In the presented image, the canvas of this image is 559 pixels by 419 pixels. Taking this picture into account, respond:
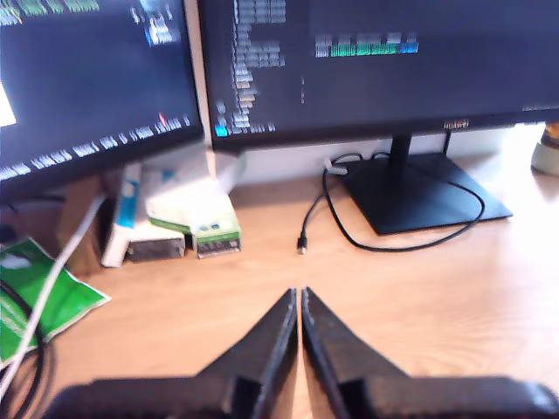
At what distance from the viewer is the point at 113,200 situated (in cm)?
46.4

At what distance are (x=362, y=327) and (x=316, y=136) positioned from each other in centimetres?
19.8

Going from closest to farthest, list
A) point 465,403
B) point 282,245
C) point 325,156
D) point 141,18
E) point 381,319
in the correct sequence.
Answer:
point 465,403 → point 141,18 → point 381,319 → point 282,245 → point 325,156

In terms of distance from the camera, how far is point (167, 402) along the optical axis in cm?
5.4

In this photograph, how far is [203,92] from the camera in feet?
1.285

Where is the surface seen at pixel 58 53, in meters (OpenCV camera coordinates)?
(-0.158, -0.111, 0.275)

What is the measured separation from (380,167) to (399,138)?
0.052 metres

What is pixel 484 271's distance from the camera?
0.418 m

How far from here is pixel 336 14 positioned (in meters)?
0.361

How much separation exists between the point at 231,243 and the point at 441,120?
269 millimetres

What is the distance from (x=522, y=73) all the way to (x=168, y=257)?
1.428 feet

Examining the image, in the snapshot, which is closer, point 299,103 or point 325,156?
point 299,103

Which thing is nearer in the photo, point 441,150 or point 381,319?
point 381,319

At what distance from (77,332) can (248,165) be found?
0.965 feet

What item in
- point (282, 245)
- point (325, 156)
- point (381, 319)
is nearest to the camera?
point (381, 319)

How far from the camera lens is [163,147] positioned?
1.223ft

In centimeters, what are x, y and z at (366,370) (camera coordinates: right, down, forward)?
(1.6, 3.2, 8.0)

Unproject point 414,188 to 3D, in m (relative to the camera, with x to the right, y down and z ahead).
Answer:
(0.176, -0.036, 0.540)

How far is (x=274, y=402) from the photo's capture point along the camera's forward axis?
0.086 metres

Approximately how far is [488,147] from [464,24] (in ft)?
1.035

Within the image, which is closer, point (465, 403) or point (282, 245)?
point (465, 403)

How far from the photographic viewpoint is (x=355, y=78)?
1.296ft

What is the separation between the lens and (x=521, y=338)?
1.144ft
